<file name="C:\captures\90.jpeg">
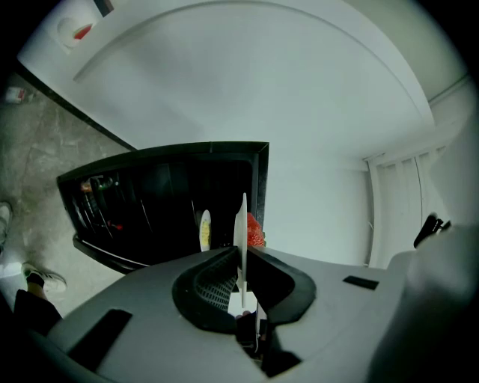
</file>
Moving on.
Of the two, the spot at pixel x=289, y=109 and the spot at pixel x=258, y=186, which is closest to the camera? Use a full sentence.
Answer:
Between the spot at pixel x=289, y=109 and the spot at pixel x=258, y=186, the one closer to the camera is the spot at pixel x=258, y=186.
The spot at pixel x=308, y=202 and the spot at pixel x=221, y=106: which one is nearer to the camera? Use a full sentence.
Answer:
Looking at the spot at pixel x=308, y=202 and the spot at pixel x=221, y=106, what sits nearer the lens is the spot at pixel x=221, y=106.
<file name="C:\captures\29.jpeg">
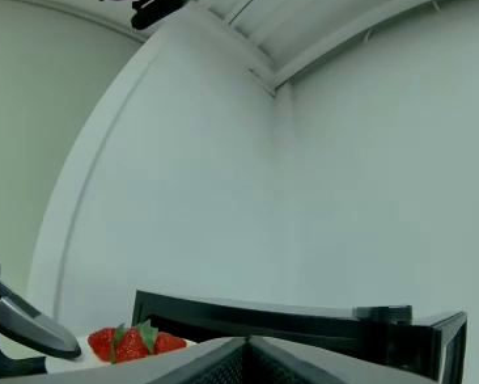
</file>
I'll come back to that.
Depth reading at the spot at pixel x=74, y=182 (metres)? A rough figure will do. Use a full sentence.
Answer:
The spot at pixel x=74, y=182 has a depth from the camera of 0.61 m.
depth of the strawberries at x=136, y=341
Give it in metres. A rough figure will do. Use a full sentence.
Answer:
The photo places the strawberries at x=136, y=341 at a depth of 0.13 m.
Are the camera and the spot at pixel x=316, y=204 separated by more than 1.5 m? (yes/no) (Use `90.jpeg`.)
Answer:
no
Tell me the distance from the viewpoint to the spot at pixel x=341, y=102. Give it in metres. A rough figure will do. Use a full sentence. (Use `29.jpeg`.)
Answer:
The camera sees the spot at pixel x=341, y=102 at a depth of 1.16 m.
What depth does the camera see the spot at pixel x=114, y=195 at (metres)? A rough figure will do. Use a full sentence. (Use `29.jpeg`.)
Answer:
From the look of it, the spot at pixel x=114, y=195 is 0.68 m from the camera.
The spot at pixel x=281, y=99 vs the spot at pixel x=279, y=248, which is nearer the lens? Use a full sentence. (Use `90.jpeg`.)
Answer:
Checking the spot at pixel x=281, y=99 against the spot at pixel x=279, y=248, the one with less depth is the spot at pixel x=281, y=99.
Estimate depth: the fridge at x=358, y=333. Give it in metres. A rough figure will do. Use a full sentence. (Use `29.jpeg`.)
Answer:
In camera coordinates, the fridge at x=358, y=333 has a depth of 0.15 m.
